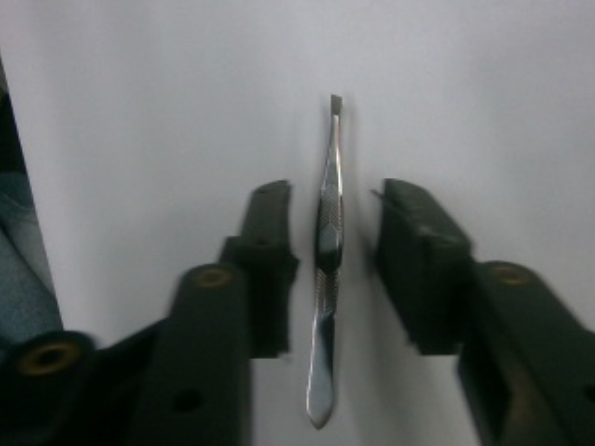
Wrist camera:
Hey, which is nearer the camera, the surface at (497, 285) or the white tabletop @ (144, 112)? the surface at (497, 285)
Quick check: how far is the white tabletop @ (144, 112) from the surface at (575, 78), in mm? roughly 121 millimeters
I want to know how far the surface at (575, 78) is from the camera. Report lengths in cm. Roughly 10.6 centimeters.
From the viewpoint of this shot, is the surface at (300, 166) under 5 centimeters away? Nope
